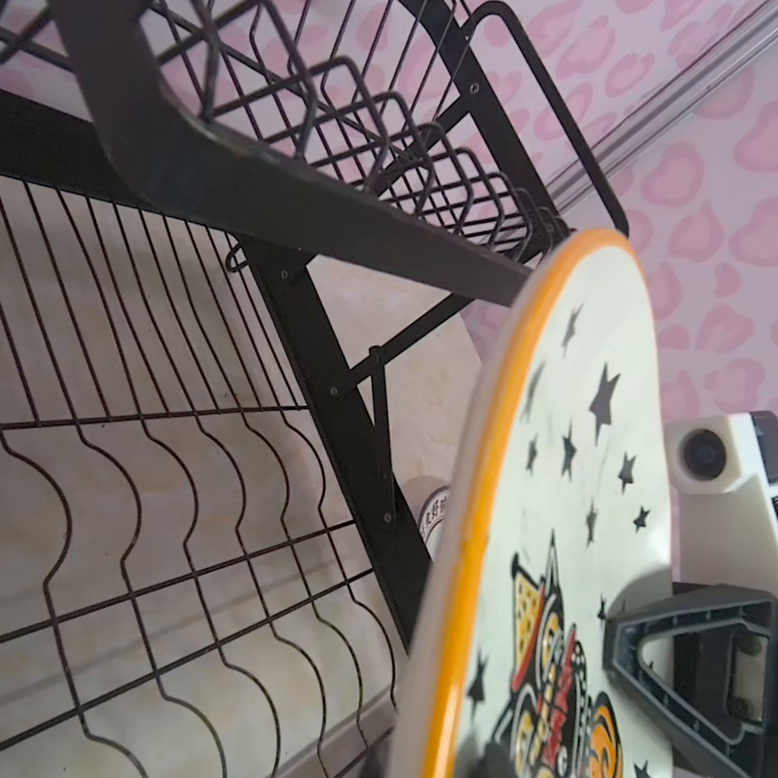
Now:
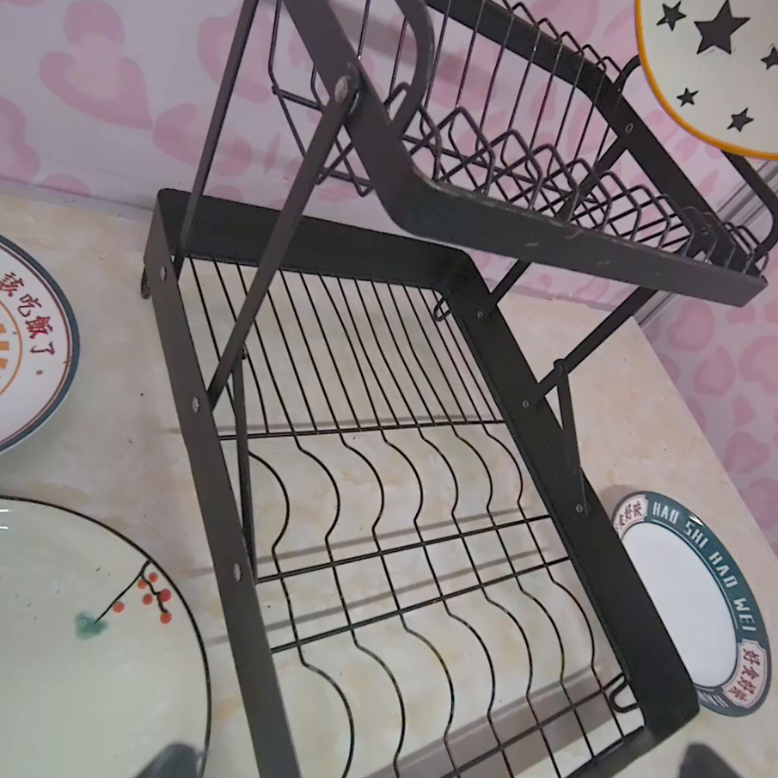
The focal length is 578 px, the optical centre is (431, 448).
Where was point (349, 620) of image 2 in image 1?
[76, 699]
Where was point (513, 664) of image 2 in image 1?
[304, 705]
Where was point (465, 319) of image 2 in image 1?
[266, 276]
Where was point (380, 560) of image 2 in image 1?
[129, 605]
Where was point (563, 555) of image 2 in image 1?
[367, 567]
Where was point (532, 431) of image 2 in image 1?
[340, 424]
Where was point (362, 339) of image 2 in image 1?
[119, 287]
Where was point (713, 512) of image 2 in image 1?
hidden
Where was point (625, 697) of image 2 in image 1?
hidden
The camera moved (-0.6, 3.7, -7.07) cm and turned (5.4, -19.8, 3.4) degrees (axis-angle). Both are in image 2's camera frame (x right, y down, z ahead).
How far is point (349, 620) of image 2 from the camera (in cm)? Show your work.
Match in image 1: (76, 699)
Lens distortion: small, but non-square pixels can throw off triangulation
Estimated depth ≈ 35.5 cm
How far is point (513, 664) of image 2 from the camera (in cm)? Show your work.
Match in image 1: (304, 705)
Lens distortion: small, but non-square pixels can throw off triangulation
Estimated depth ≈ 41.1 cm
